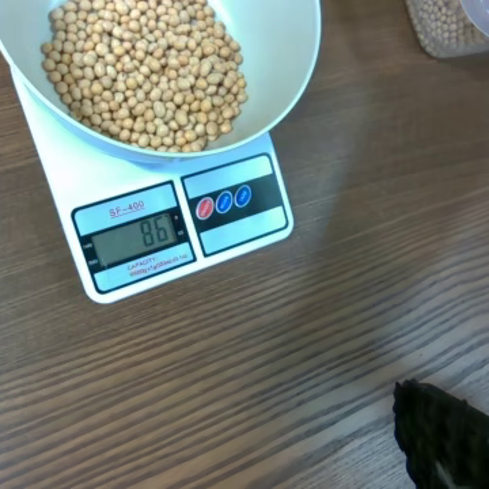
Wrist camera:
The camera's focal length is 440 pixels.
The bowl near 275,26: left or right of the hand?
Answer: right
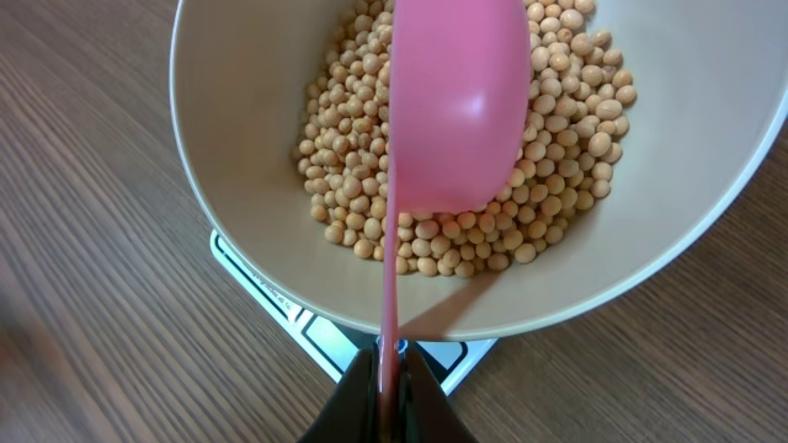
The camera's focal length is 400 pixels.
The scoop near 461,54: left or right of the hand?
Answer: right
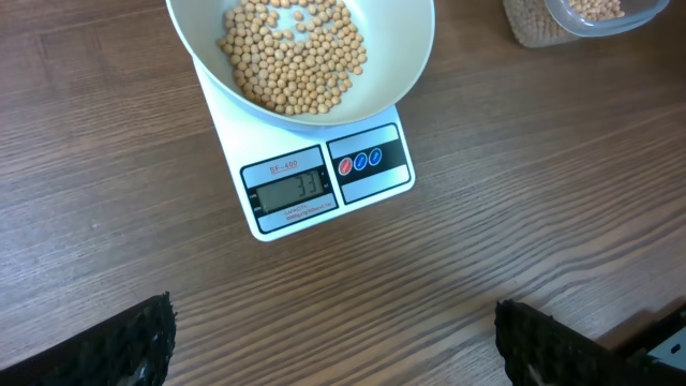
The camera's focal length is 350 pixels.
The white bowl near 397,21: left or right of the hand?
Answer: right
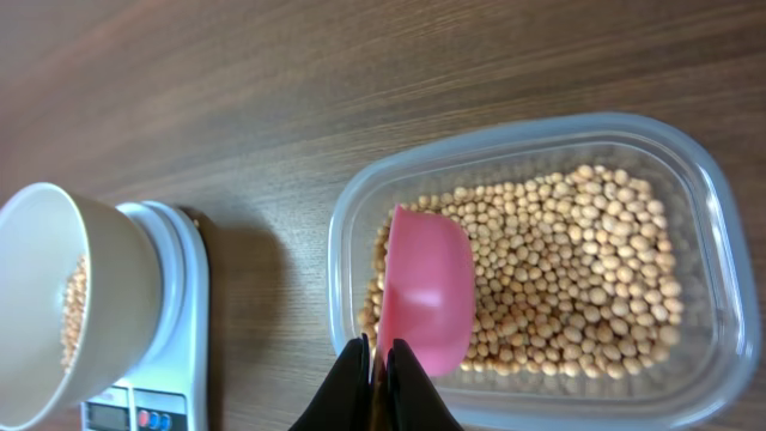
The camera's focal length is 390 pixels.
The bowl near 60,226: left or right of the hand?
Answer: left
